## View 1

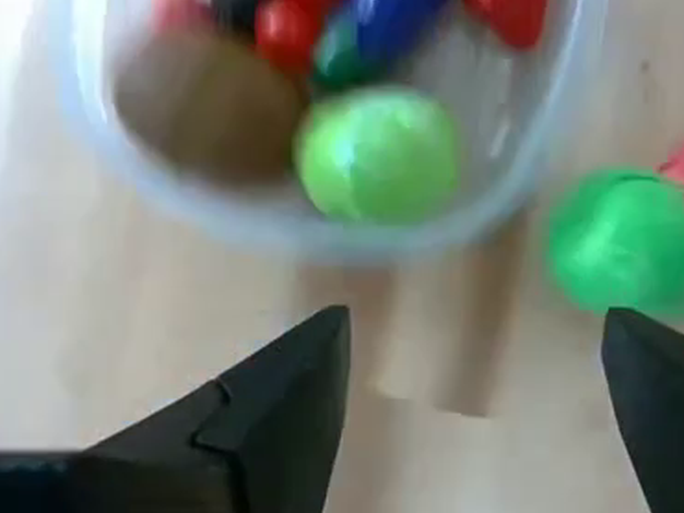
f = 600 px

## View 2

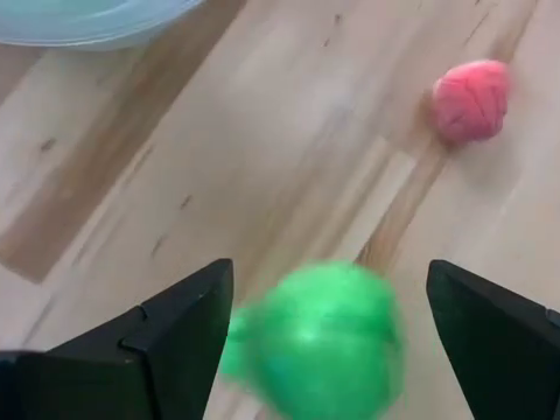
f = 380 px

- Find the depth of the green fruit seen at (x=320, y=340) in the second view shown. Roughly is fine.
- 109 mm.
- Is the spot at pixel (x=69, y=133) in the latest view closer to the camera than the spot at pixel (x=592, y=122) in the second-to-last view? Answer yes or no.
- Yes.
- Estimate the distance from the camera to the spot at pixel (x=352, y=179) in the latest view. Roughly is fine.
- 145 mm.
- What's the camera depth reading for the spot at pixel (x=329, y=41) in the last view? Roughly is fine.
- 146 mm.
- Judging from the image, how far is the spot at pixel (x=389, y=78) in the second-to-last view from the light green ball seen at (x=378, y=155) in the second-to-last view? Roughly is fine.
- 56 mm.
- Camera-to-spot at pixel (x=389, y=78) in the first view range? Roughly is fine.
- 226 mm.
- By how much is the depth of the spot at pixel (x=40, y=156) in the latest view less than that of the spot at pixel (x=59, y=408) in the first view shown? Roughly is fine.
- 132 mm.
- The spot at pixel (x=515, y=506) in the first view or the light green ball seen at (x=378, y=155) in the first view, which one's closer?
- The light green ball seen at (x=378, y=155) in the first view.
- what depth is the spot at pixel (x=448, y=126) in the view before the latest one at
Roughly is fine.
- 194 mm.
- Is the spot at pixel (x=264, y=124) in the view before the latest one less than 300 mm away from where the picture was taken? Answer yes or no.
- Yes.
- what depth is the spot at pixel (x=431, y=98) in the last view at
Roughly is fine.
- 150 mm.
